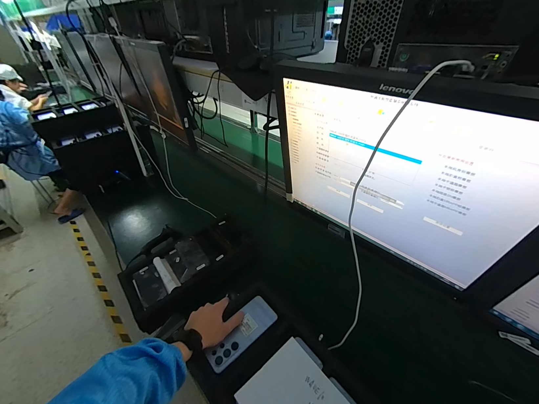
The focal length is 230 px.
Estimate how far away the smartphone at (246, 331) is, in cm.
51.1
